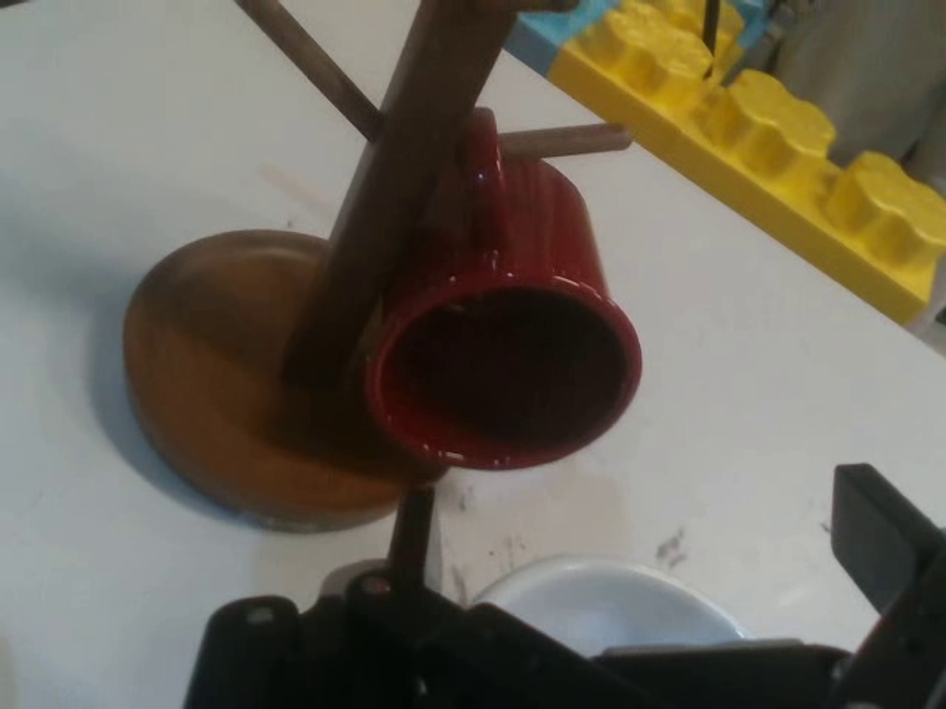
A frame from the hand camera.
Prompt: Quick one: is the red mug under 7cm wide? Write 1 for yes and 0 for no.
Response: 0

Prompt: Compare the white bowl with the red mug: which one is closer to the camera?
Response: The white bowl

